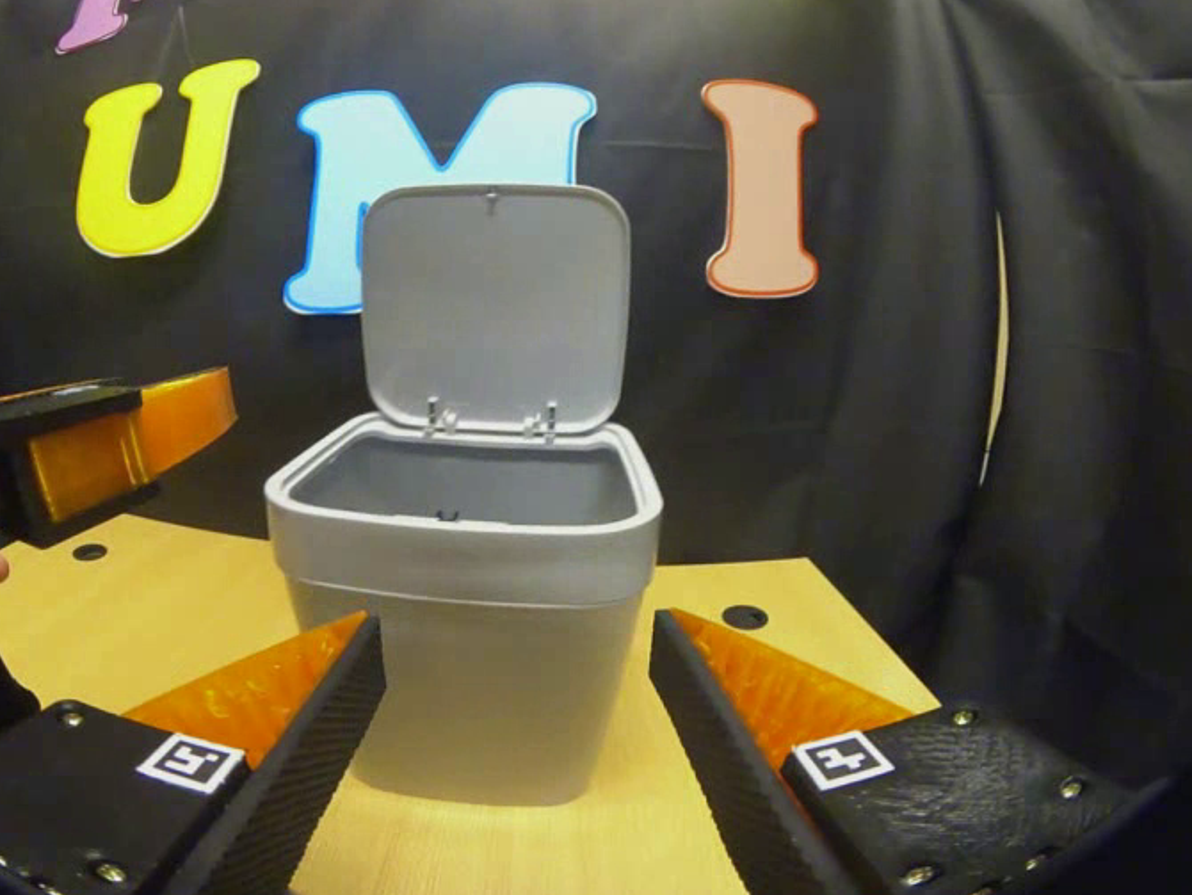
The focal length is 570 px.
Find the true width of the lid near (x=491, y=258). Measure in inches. 7.3
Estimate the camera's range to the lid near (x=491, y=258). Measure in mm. 375
